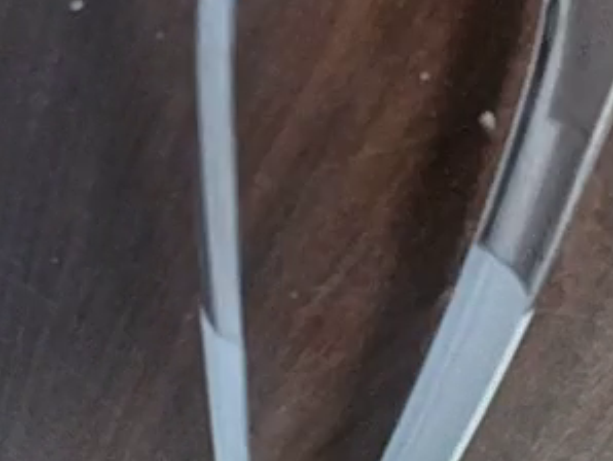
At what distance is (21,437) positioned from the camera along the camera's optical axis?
0.615 ft

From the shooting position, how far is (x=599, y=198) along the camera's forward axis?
0.371ft

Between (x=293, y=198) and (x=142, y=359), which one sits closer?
(x=293, y=198)

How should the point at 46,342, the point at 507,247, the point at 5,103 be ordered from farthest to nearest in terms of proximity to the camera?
the point at 46,342 → the point at 5,103 → the point at 507,247

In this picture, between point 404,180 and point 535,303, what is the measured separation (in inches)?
1.32

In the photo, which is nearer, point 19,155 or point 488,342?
point 488,342

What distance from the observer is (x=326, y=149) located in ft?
0.413

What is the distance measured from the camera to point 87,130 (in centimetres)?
14.1

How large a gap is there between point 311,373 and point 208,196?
0.141 feet

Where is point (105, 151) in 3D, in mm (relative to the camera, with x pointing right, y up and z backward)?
(-42, 17, -142)

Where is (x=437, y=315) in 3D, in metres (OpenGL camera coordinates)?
(0.025, -0.016, -0.131)

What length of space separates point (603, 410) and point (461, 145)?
0.198ft

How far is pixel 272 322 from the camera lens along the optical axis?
0.470 ft

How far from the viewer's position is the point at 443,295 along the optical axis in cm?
12.9

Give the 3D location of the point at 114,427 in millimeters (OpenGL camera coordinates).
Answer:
(-49, -52, -171)

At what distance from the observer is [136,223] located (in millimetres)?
145

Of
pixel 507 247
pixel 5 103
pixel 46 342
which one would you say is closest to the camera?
pixel 507 247

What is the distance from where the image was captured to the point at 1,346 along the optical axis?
17.6 cm

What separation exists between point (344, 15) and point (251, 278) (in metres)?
0.056

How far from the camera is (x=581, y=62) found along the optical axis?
10.6 centimetres

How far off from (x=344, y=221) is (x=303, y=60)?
0.101 ft

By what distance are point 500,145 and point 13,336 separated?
5.20 inches
